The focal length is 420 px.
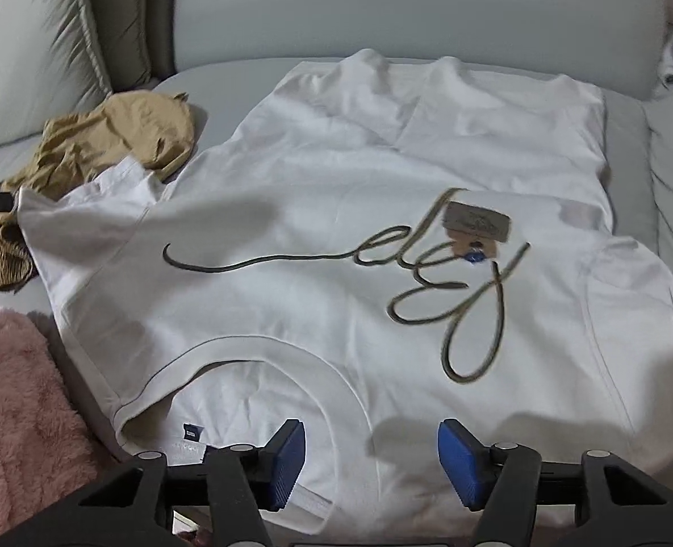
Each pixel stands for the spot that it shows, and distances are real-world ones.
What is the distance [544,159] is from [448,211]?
0.427 ft

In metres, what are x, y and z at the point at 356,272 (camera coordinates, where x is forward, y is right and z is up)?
(0.278, 0.013, 0.001)

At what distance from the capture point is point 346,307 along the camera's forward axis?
25.5 centimetres

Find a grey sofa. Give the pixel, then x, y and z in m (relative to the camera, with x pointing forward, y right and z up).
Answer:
[413,3], at (0.528, 0.103, 0.409)

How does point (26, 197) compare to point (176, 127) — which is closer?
point (26, 197)

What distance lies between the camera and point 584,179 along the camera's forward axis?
322 mm

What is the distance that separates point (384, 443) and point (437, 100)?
1.287ft

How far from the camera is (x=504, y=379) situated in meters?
0.20

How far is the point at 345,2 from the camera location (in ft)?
1.86

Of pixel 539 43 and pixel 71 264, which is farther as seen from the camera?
pixel 539 43

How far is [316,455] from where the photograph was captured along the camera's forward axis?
19.5 centimetres

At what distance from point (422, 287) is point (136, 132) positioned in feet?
1.51

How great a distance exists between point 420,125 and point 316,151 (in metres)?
0.11

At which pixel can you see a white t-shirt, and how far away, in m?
(343,201), 0.339 m

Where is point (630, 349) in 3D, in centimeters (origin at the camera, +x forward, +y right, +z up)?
(18.8, 16.3, -3.7)

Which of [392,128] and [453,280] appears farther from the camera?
[392,128]

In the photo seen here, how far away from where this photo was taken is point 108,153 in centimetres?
50.7

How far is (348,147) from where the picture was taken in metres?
0.40

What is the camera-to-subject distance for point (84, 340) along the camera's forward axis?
277 millimetres
